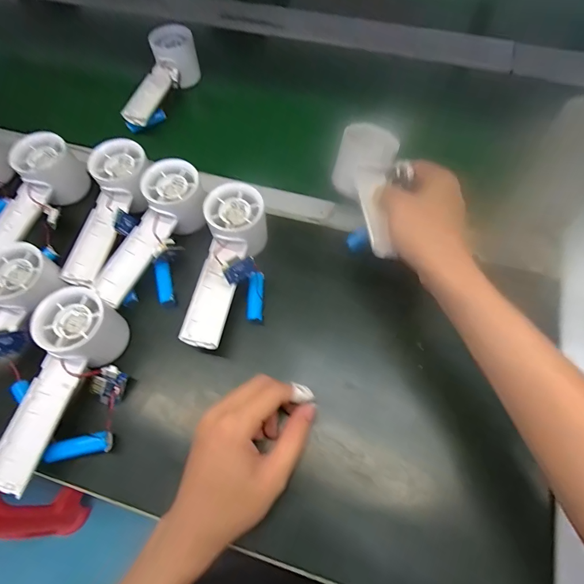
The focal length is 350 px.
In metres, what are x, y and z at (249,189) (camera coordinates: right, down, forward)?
(-0.042, -0.101, 0.351)

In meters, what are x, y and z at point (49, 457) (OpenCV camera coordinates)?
(-0.195, 0.133, 0.285)

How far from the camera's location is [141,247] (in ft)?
1.193

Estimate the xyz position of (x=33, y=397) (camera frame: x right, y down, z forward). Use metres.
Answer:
(-0.213, 0.087, 0.291)

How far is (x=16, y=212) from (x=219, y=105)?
0.370m

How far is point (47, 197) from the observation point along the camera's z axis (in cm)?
38.6

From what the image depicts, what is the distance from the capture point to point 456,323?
0.255m

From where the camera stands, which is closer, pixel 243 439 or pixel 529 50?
pixel 243 439

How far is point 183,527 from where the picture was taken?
0.767 ft

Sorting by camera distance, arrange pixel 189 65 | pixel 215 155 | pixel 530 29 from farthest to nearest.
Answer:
pixel 530 29 > pixel 215 155 > pixel 189 65

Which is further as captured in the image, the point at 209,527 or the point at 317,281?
the point at 317,281

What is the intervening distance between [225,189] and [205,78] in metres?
0.328

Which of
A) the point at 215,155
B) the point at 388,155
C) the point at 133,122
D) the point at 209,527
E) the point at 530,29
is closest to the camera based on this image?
the point at 209,527

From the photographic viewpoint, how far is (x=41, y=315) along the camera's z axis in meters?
0.294

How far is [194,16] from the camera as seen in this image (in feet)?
1.996

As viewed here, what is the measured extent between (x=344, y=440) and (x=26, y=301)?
0.994ft

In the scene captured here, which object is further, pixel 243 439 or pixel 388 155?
pixel 388 155

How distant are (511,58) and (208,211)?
547 mm

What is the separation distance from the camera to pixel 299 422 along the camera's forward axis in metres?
0.268

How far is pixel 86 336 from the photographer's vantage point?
0.289 metres

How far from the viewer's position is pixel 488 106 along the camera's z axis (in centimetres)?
67.9

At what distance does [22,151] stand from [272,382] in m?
0.363

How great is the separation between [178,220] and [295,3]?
664mm
